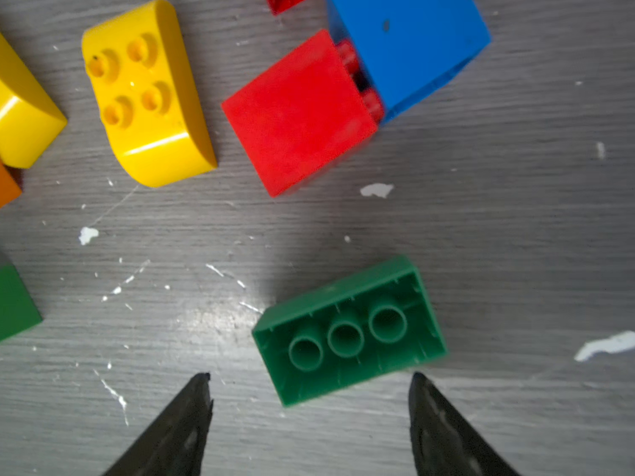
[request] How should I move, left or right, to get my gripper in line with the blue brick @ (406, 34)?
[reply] Right
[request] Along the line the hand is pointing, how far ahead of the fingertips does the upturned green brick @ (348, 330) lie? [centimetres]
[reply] 1.8cm
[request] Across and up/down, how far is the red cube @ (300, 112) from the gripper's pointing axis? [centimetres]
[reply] 0.5cm to the left; 7.8cm up
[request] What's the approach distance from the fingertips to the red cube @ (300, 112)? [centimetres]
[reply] 2.7cm
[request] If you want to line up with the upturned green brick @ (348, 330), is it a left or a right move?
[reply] Right
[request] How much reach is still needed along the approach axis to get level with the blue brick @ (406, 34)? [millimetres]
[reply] 29mm
